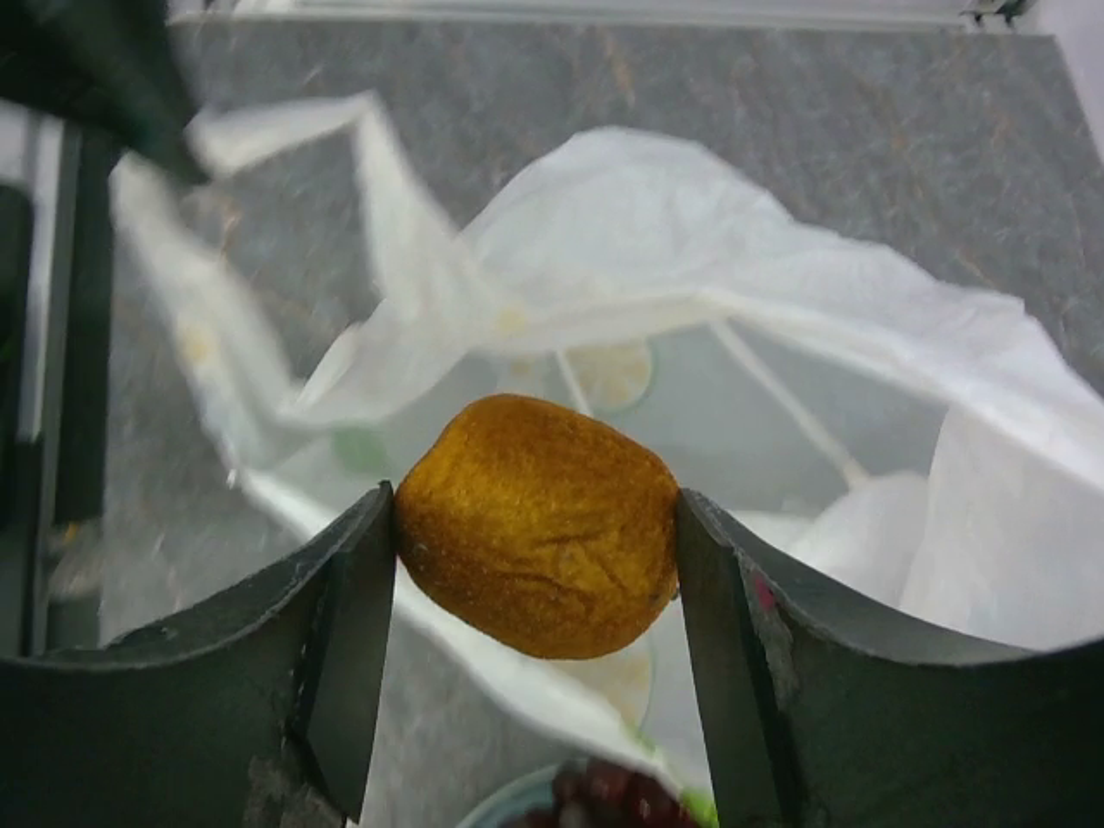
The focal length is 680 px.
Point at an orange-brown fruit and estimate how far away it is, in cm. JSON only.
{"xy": [535, 516], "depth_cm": 13.6}
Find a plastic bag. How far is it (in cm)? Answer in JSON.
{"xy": [880, 414], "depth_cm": 42.7}
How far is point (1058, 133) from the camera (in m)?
0.52
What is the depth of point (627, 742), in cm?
24.8
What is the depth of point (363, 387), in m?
0.25
